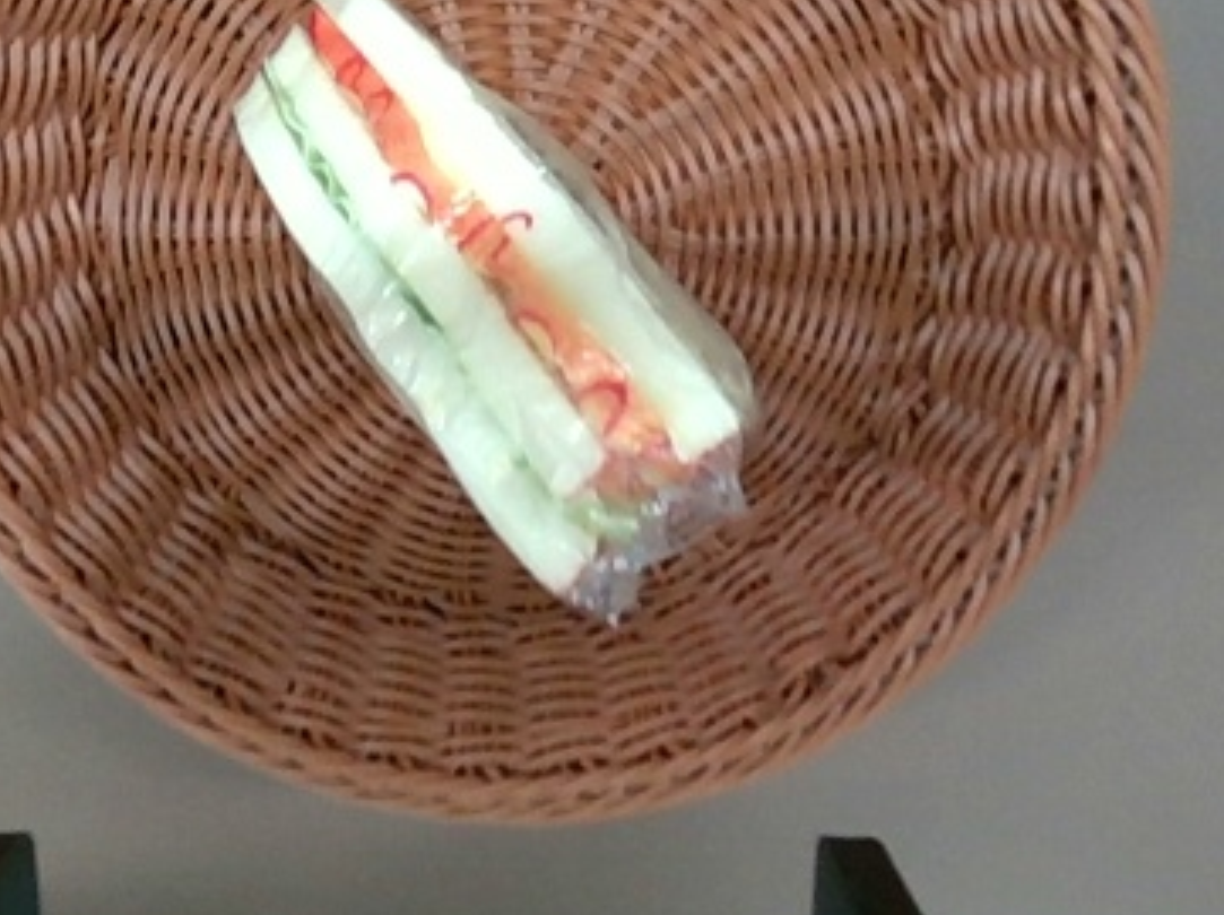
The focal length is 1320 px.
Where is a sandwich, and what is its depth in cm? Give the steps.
Pixel: (483, 293)
Edge pixels: (381, 373), (593, 188)
Span in pixels = √((593 − 381)² + (373 − 188)²) = 281 px
Physical span ≈ 5.6 cm
Depth = focal length × physical span / span in pixels = 1320 × 5.6 / 281 = 26.3 cm
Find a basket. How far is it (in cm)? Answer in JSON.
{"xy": [968, 49], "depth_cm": 31.1}
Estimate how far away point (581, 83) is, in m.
0.321
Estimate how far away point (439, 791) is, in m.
0.336
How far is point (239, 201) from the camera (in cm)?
33.1
